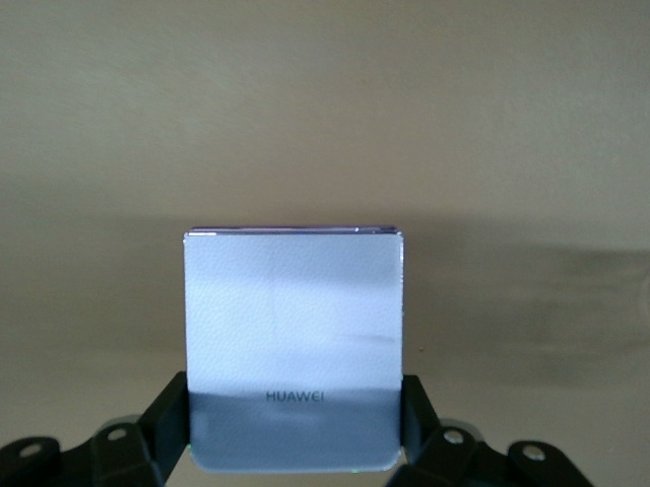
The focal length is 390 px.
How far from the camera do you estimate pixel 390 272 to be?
0.133 meters

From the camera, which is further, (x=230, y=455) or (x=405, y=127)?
(x=405, y=127)

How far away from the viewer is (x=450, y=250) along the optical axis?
0.844ft

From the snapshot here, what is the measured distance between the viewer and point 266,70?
22.7 cm

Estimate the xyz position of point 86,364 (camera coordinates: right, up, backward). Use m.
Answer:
(-0.162, -0.080, -0.261)

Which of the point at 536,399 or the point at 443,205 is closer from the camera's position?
the point at 443,205

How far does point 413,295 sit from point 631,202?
15.6cm

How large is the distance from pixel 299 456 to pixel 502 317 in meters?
0.190

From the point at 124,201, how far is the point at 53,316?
9.2 centimetres

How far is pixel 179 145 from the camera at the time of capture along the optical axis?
234mm

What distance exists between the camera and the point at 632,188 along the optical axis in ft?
0.835

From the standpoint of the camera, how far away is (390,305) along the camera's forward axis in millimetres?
133

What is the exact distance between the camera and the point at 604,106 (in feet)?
0.794

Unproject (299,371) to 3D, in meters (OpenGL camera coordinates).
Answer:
(-0.010, -0.042, -0.131)

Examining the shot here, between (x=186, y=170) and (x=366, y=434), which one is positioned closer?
(x=366, y=434)

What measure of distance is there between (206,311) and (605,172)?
0.854 feet

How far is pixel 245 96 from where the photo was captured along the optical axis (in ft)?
0.754

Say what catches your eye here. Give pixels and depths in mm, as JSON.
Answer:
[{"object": "phone", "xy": [295, 345], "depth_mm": 131}]
